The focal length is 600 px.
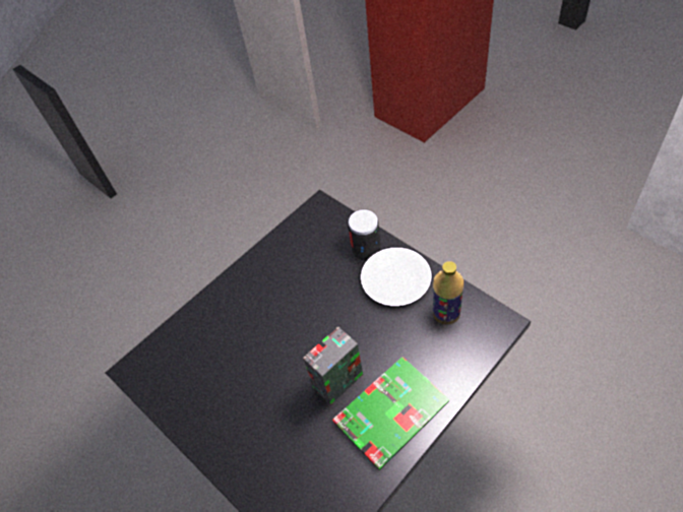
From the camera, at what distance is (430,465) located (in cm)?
206.4

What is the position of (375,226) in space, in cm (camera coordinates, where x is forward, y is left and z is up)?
(149.4, -8.5, 7.4)

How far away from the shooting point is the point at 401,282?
59.91 inches

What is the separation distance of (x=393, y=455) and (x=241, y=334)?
1.561ft

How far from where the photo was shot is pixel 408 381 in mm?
1351

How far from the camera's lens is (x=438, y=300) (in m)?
1.372

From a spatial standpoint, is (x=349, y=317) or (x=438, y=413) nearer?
(x=438, y=413)

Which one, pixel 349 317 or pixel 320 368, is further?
pixel 349 317

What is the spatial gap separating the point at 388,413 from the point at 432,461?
871 mm

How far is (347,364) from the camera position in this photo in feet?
4.227

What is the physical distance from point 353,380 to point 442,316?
0.258 m

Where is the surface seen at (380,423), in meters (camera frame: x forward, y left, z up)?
(1.300, -0.085, -0.361)

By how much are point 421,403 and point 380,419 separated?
9.5cm

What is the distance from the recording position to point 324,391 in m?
1.311

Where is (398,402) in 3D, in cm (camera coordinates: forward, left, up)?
(132.3, -12.7, -32.3)

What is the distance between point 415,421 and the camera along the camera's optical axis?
1294mm

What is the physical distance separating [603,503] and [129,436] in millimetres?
1665

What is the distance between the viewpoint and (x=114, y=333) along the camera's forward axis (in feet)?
8.296

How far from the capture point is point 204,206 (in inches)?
114.37

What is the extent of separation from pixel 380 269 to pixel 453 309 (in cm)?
24.5
